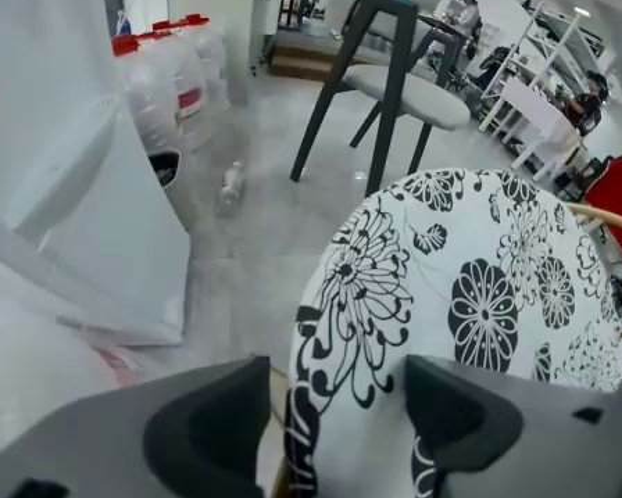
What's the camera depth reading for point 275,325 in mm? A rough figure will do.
The distance from the camera to point 275,325 is 512 mm.
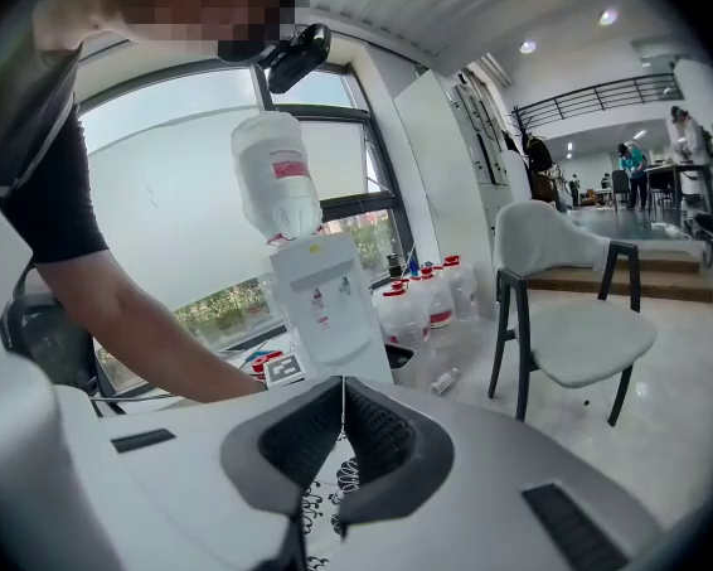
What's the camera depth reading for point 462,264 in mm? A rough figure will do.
The distance from the camera to point 462,264 is 1294 mm.
